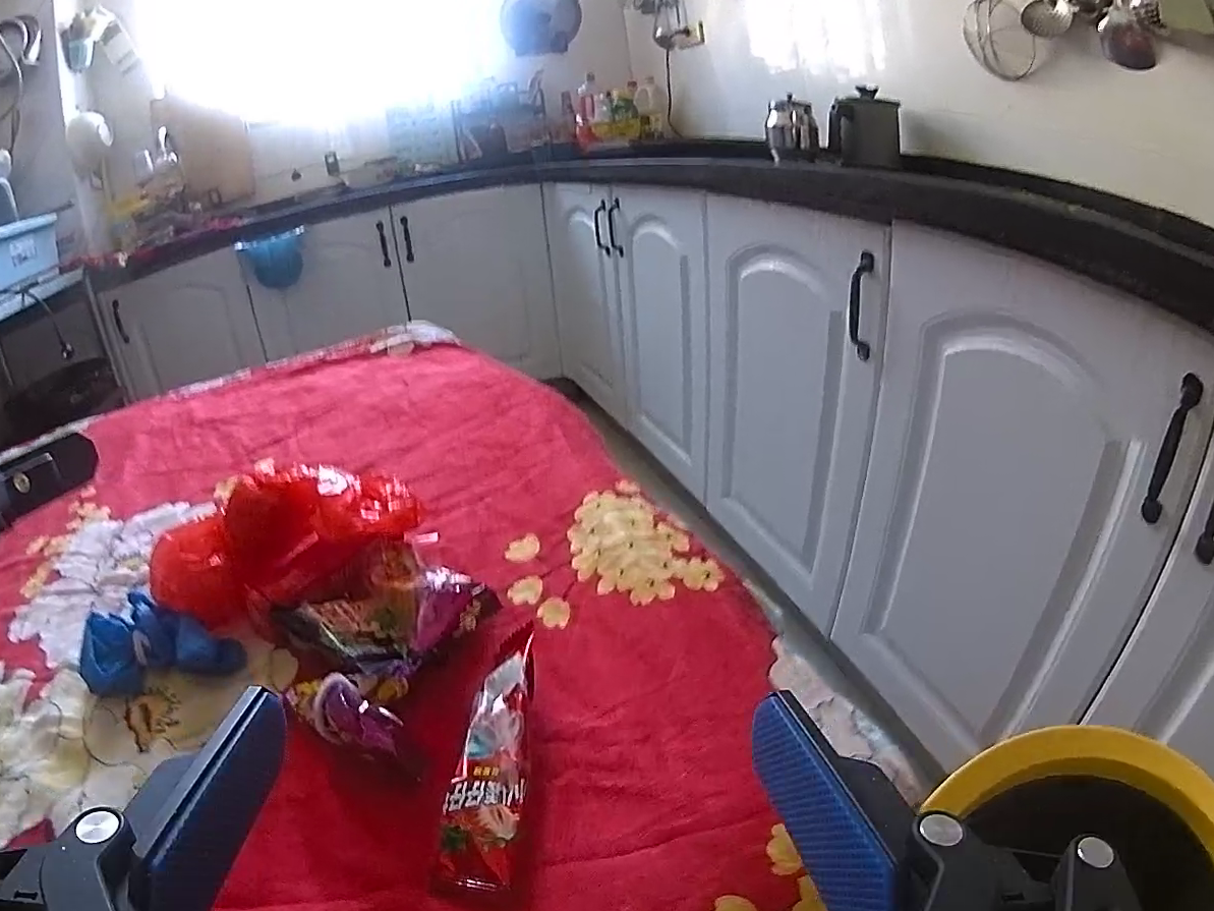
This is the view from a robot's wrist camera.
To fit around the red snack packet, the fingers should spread 23 mm.
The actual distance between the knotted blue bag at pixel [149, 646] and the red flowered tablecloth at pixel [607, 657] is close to 219 mm.
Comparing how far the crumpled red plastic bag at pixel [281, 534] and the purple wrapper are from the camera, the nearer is the purple wrapper.
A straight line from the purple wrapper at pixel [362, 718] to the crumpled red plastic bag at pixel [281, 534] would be 129 mm long.
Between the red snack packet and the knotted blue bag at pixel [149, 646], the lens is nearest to the red snack packet.
